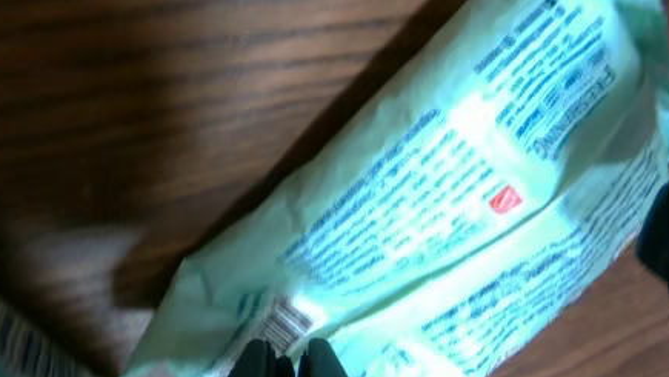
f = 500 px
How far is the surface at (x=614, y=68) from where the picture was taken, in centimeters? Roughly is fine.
The distance between the lens and the surface at (x=614, y=68) is 9 cm.

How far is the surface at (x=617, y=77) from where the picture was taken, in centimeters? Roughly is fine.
The distance between the lens and the surface at (x=617, y=77) is 10 cm.

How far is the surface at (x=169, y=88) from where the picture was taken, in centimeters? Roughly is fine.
The distance between the lens and the surface at (x=169, y=88) is 9 cm.

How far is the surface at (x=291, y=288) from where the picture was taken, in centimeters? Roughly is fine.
The distance between the lens and the surface at (x=291, y=288) is 10 cm.

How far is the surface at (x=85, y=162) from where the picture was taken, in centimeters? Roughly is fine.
The distance between the lens and the surface at (x=85, y=162) is 9 cm.

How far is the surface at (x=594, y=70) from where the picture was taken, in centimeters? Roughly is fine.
The distance between the lens and the surface at (x=594, y=70) is 9 cm.

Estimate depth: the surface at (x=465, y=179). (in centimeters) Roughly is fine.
The distance from the camera to the surface at (x=465, y=179) is 9 cm.

